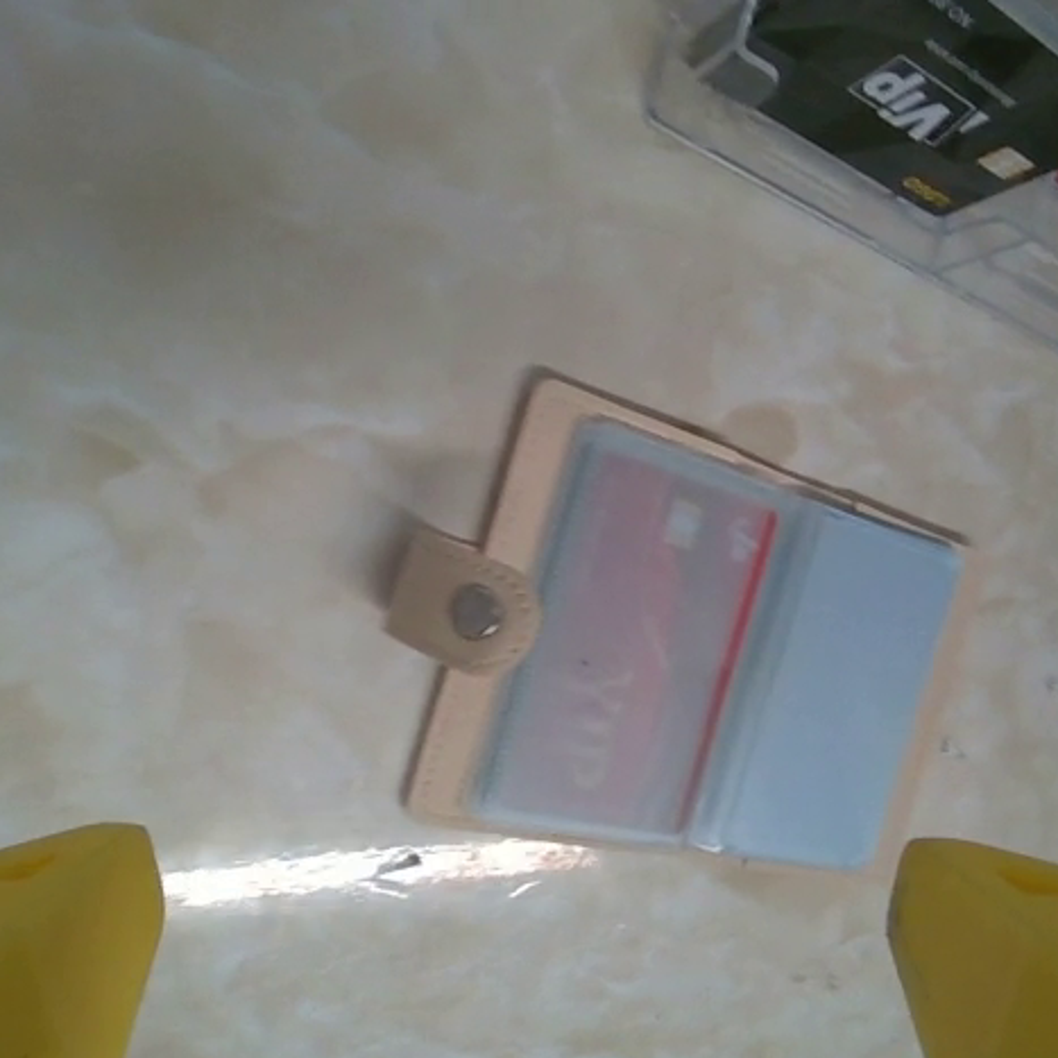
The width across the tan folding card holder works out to 10.1cm.
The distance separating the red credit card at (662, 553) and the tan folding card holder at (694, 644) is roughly 2.5cm.
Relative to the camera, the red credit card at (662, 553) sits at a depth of 21.3cm.
